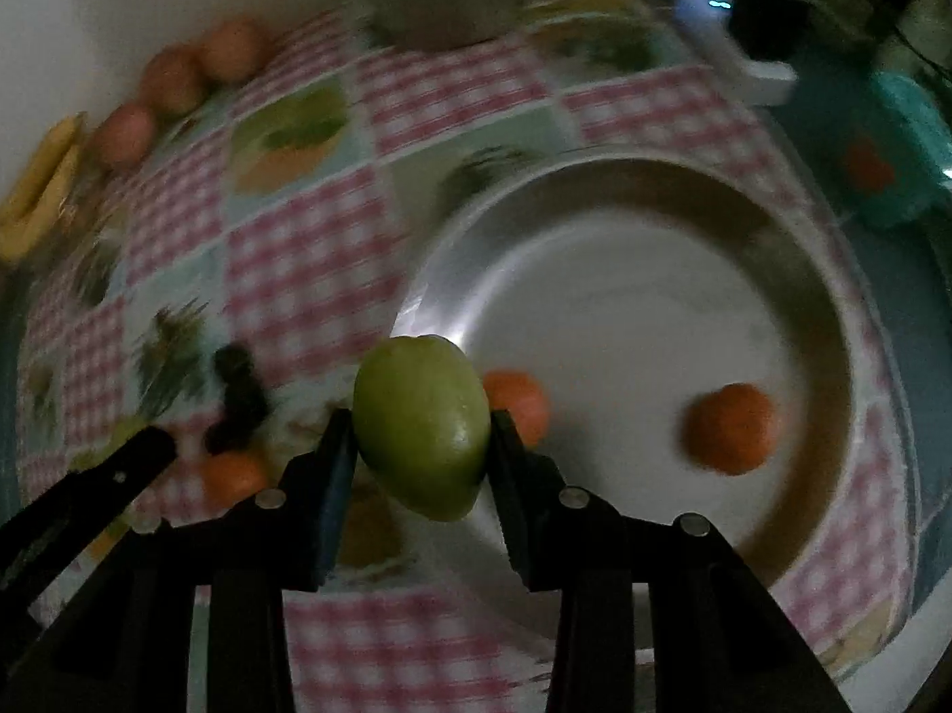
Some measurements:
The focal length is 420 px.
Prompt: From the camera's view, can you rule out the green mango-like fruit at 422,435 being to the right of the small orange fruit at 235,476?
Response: no

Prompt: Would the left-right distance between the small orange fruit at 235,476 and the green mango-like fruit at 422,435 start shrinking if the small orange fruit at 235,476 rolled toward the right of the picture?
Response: yes

